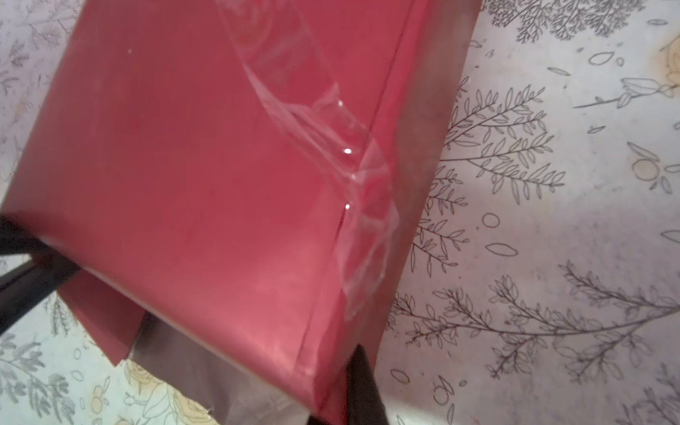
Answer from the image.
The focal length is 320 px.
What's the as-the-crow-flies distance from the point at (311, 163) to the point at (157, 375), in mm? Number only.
165
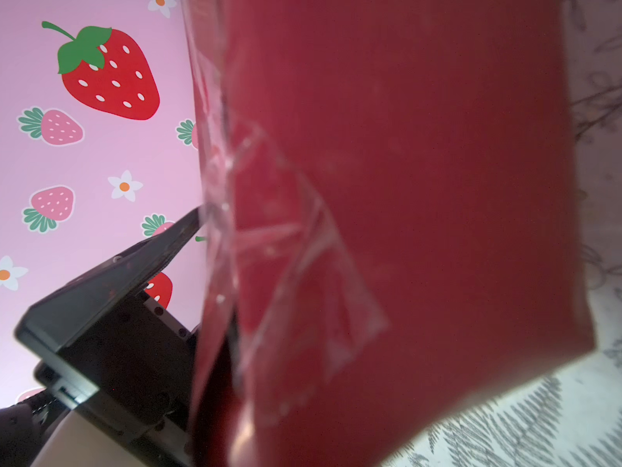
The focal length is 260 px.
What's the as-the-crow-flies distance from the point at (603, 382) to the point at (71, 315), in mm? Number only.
187
